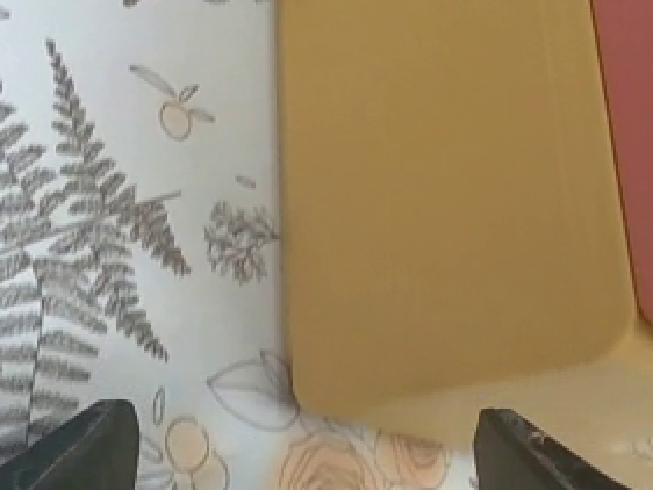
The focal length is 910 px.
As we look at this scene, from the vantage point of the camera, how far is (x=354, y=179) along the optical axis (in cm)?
19.2

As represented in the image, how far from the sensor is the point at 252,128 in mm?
208

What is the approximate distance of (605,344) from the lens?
145mm

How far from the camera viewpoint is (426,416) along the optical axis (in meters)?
0.185

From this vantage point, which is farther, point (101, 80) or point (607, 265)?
point (101, 80)

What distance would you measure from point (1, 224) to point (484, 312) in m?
0.084

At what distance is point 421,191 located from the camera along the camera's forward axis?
0.179m

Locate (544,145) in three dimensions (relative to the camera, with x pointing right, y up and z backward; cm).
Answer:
(3.8, 1.7, -16.2)

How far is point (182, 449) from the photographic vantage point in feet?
0.545

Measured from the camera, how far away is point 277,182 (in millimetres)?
210

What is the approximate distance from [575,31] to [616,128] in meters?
0.021

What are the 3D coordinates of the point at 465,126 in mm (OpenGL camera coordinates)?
(26, 22, -175)

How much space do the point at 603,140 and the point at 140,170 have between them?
8.5cm

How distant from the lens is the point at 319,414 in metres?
0.199

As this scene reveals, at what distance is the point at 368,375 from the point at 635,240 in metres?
0.057

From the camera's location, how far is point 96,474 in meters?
0.123

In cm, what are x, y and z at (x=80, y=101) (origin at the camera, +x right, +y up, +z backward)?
(-4.6, 2.6, -17.0)

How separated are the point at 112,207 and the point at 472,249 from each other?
6.7 cm
